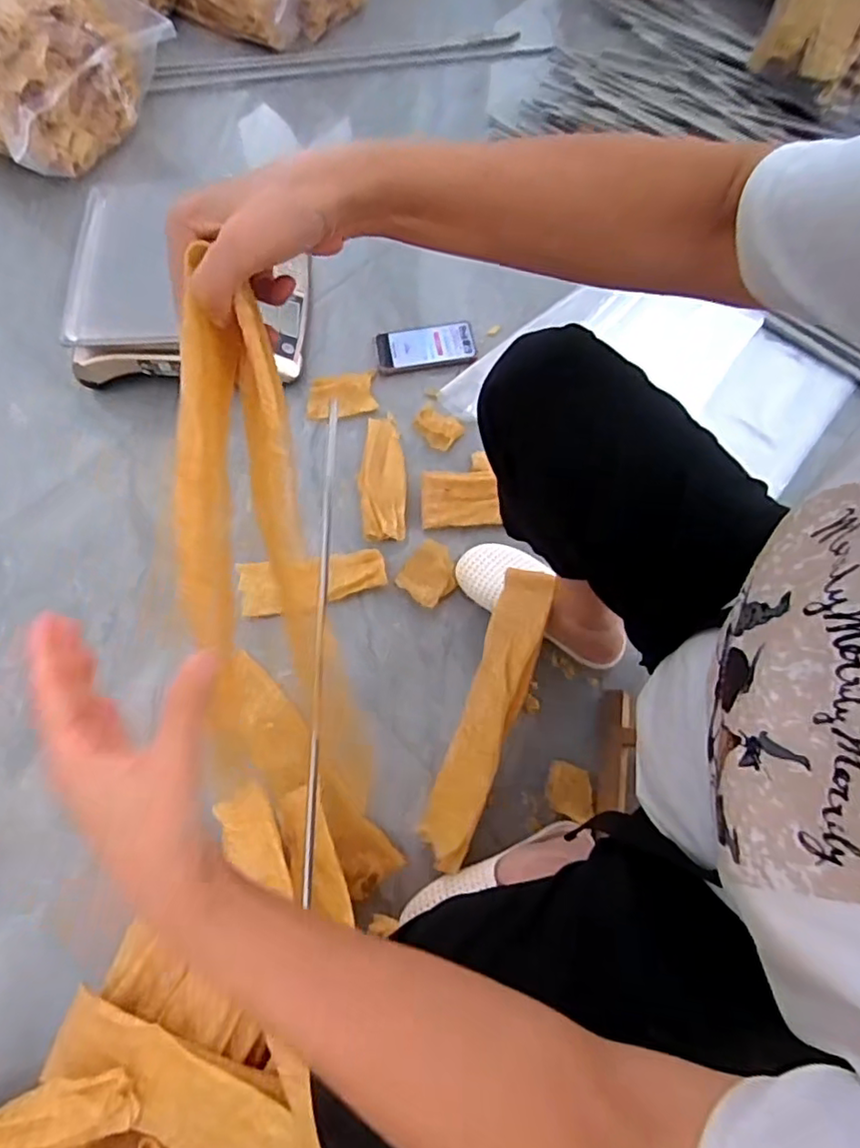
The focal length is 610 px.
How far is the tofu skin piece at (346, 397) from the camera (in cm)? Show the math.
Edges: (306, 410), (377, 403)
Physical span across the line of sight ~ 11.2 cm
Span in the image = sqrt((377 - 306)**2 + (410 - 403)**2) = 71 px
Distance from the camera = focal length * physical span / span in the image = 610 * 11.2 / 71 = 96.2 cm
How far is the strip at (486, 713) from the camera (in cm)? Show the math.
Edges: (540, 565), (436, 868)
Physical span across the line of sight ~ 38.4 cm
Span in the image = sqrt((540 - 436)**2 + (868 - 565)**2) = 320 px
Distance from the camera = focal length * physical span / span in the image = 610 * 38.4 / 320 = 73.2 cm
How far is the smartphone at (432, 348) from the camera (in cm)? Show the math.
Edges: (376, 355), (474, 341)
Physical span across the line of sight ~ 16.2 cm
Span in the image = sqrt((474 - 376)**2 + (355 - 341)**2) = 99 px
Distance from the camera = focal length * physical span / span in the image = 610 * 16.2 / 99 = 99.8 cm
